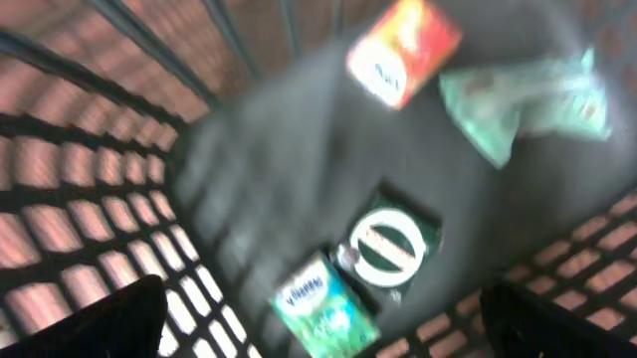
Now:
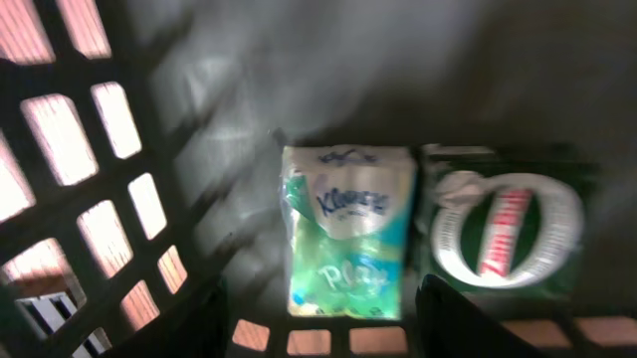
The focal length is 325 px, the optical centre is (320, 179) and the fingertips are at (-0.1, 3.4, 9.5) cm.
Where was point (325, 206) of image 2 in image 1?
[293, 302]
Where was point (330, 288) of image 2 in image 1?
[327, 339]
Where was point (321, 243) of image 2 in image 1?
[304, 317]
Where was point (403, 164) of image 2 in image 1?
[318, 259]
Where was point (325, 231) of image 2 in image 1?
[302, 310]
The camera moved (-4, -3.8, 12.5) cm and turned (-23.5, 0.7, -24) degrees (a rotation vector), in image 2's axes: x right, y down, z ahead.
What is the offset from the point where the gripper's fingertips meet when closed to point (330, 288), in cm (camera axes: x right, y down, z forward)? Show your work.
Same point in image 1: (327, 339)
Lens distortion: small
With the camera's turn undone = (327, 339) rotated by (23.5, -0.7, 24) degrees = (289, 188)
Disparity in y = 188 - 288 = -100 px
Pixels from centre = 188 - 179 = 9 px
Depth = (focal length * move down - pixels from centre * move ahead) / disparity = (325 * (-3.8) - 9 * 12.5) / (-100) = (-1235 - 112.5) / (-100) = -1347.5 / (-100) = 13.5 cm
Right of the camera = (x - centre x) * depth / focal length = (330 - 320) * 13.5 / 325 = 0.4 cm
Down from the camera = (y - centre y) * depth / focal length = (288 - 179) * 13.5 / 325 = 4.5 cm
From the fingertips = (right, down, depth) - fingertips = (0.4, 4.5, 13.5) - (-0.1, 3.4, 9.5) = (0.5, 1.1, 4.0) cm
Is that point where the fingertips would close? no
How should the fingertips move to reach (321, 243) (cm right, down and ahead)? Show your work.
Same point in image 1: (304, 317)
Lens distortion: small
With the camera's turn undone = (304, 317) rotated by (23.5, -0.7, 24) degrees = (277, 162)
Disparity in y = 162 - 243 = -81 px
Pixels from centre = 162 - 179 = -17 px
Depth = (focal length * move down - pixels from centre * move ahead) / disparity = (325 * (-3.8) - (-17) * 12.5) / (-81) = (-1235 - (-212.5)) / (-81) = -1022.5 / (-81) = 12.6 cm
Right of the camera = (x - centre x) * depth / focal length = (321 - 320) * 12.6 / 325 = 0.0 cm
Down from the camera = (y - centre y) * depth / focal length = (243 - 179) * 12.6 / 325 = 2.5 cm
From the fingertips = (right, down, depth) - fingertips = (0.0, 2.5, 12.6) - (-0.1, 3.4, 9.5) = (0.1, -0.9, 3.1) cm
Is that point where the fingertips would close? no
